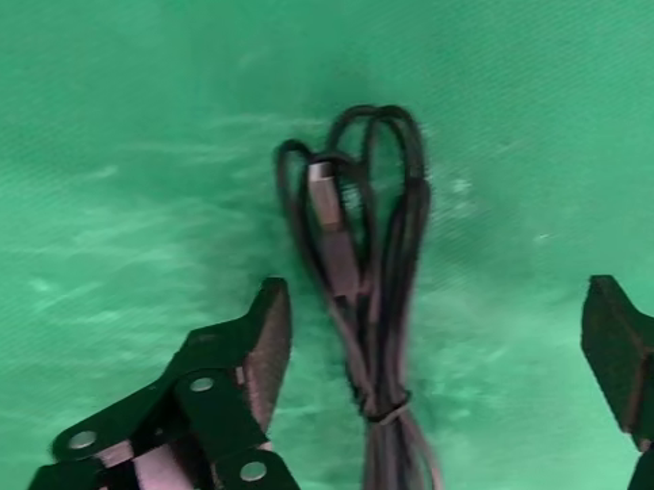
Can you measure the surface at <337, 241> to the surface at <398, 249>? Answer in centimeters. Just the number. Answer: 1.6
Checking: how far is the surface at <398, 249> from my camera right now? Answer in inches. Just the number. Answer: 5.9
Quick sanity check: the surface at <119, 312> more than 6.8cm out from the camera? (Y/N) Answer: Y
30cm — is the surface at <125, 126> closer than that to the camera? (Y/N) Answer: Y
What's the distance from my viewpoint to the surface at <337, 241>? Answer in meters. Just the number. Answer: 0.149
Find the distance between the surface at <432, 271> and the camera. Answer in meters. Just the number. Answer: 0.158
